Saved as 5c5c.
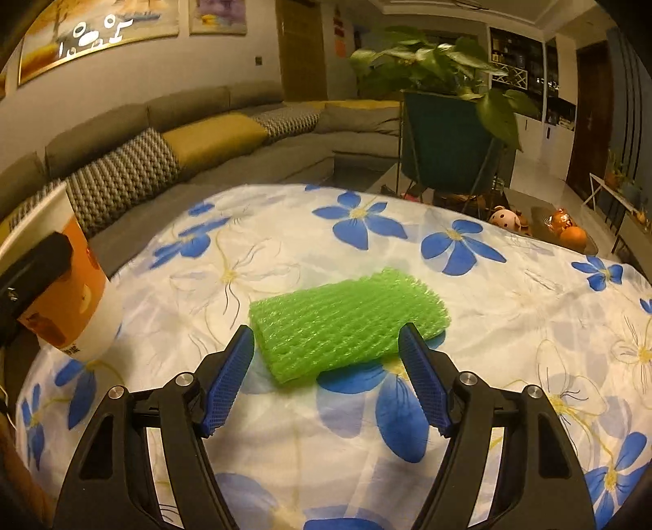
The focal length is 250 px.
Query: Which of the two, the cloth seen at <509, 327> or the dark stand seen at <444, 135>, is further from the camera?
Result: Probably the dark stand.
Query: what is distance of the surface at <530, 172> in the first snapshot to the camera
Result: 231.6 centimetres from the camera.
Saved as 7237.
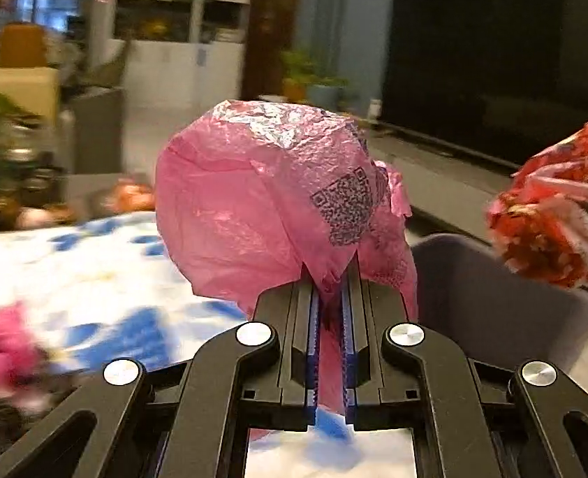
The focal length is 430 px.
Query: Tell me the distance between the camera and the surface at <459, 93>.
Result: It's 179.3 centimetres away.
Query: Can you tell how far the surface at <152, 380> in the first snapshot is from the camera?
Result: Maybe 11.4 centimetres.
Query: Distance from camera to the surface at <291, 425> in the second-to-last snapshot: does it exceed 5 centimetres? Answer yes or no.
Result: yes
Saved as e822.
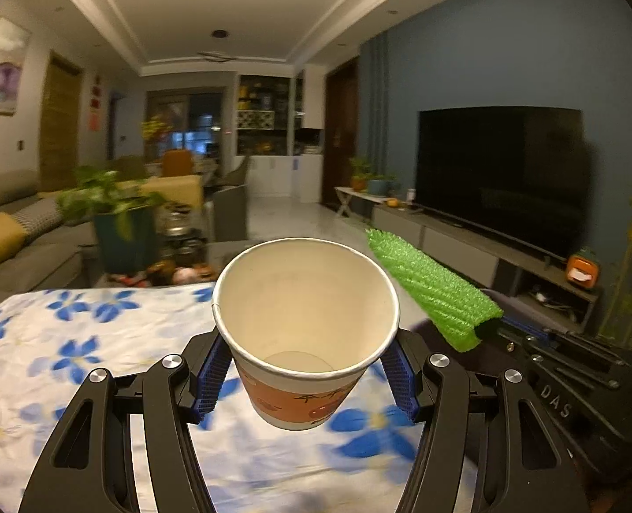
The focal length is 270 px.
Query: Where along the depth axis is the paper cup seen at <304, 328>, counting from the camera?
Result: 13.0 centimetres from the camera.
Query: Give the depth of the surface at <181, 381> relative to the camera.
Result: 6.9 centimetres.
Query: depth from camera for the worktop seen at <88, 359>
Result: The camera is 25.0 centimetres from the worktop seen at <88, 359>.
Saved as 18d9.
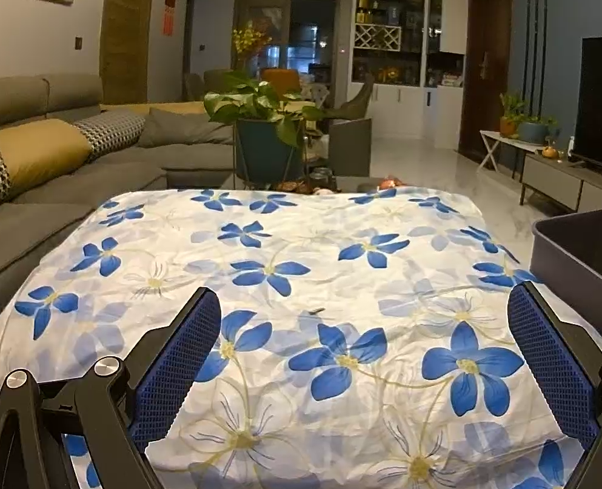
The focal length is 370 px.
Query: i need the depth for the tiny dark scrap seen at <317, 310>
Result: It's roughly 40.1 centimetres from the lens.
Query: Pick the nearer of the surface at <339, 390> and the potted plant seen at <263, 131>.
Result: The surface at <339, 390> is in front.
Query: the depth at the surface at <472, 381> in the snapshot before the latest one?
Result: It's 7.0 centimetres away.
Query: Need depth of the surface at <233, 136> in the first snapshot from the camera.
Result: Around 119.1 centimetres.
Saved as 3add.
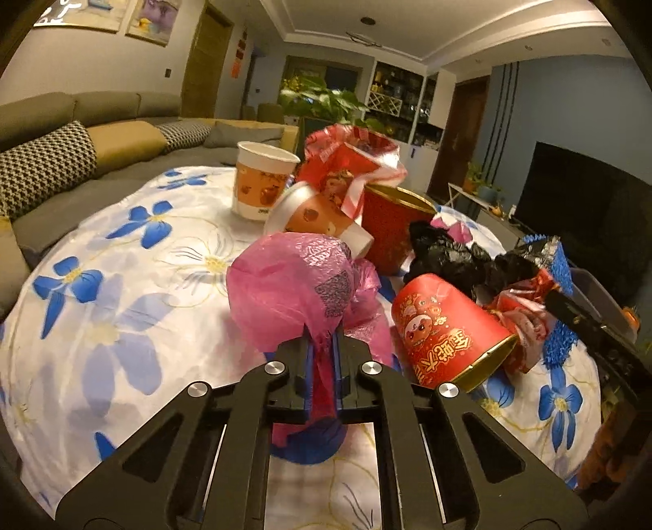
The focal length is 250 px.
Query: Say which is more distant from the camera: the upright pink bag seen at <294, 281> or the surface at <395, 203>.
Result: Farther: the surface at <395, 203>
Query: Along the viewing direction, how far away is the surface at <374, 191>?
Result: 22.6 centimetres, roughly.
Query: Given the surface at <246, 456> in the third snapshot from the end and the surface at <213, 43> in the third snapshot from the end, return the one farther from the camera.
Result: That's the surface at <213, 43> in the third snapshot from the end.
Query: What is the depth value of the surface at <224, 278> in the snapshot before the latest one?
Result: About 45.2 centimetres from the camera.
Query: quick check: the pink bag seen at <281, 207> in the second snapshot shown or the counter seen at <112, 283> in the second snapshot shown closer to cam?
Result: That's the pink bag.
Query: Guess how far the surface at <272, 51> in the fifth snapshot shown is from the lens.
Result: Roughly 354.8 centimetres from the viewpoint.
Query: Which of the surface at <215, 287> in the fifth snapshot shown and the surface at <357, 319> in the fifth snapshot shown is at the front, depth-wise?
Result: It looks like the surface at <357, 319> in the fifth snapshot shown is nearer.
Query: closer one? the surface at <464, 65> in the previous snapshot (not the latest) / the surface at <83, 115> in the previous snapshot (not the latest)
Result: Pretty sure it's the surface at <83, 115> in the previous snapshot (not the latest).
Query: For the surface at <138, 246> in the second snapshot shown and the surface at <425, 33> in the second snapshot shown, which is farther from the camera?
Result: The surface at <425, 33> in the second snapshot shown, by depth.
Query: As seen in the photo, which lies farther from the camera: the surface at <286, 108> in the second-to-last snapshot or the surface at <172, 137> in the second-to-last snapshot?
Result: It would be the surface at <172, 137> in the second-to-last snapshot.
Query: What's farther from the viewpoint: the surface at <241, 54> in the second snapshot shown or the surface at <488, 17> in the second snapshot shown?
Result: Farther: the surface at <241, 54> in the second snapshot shown
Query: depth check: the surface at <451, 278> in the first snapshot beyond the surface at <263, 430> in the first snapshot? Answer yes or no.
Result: yes
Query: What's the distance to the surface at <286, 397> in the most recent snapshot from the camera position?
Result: The depth is 6.9 centimetres.
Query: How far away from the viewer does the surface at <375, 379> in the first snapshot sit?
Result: The camera is 12.8 centimetres from the surface at <375, 379> in the first snapshot.
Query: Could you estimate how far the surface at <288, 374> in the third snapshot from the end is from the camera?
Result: I'd estimate 7.2 centimetres.
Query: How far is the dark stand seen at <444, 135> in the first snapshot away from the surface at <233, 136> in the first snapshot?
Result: It comes to 124.2 centimetres.
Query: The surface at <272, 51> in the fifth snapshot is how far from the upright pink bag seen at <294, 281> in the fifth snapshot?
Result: Approximately 551.3 centimetres.
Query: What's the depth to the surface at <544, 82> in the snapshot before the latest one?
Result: Somewhere near 233.1 centimetres.
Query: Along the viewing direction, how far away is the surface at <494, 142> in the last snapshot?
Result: Looks like 229.4 centimetres.
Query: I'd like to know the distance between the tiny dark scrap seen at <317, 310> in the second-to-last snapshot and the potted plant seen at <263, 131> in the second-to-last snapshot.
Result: approx 52.1 centimetres
